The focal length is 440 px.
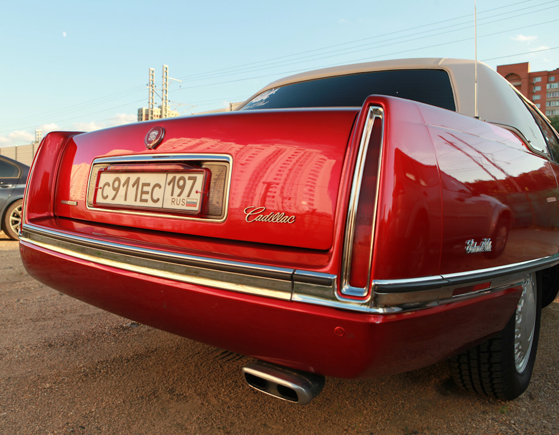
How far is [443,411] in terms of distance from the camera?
6.33 feet

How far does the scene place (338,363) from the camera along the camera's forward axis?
4.04 feet

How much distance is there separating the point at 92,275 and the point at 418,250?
1228 mm

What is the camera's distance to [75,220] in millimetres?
2018

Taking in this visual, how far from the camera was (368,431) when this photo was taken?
69.3 inches

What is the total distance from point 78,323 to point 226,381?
52.6 inches

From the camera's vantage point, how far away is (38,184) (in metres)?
2.17

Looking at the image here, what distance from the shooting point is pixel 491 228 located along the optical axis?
4.95 ft

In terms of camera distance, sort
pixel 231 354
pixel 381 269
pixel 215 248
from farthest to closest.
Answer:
pixel 231 354
pixel 215 248
pixel 381 269

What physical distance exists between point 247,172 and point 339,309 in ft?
1.82

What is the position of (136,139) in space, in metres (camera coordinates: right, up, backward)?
(-0.60, 0.32, -1.83)

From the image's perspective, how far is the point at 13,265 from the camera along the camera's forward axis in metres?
4.76

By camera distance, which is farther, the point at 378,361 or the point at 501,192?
the point at 501,192

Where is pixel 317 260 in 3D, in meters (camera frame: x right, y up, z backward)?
(0.11, -0.13, -1.28)

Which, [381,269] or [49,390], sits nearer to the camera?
[381,269]

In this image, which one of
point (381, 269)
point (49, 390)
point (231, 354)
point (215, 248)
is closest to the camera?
point (381, 269)

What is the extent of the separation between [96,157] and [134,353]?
1.13m

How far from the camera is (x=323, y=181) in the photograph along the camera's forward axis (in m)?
1.32

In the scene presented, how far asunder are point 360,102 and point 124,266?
138 cm

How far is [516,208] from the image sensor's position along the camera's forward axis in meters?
1.69

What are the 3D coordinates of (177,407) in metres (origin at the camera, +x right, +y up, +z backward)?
(-0.44, -0.82, -1.89)

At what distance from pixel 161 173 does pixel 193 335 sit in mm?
625
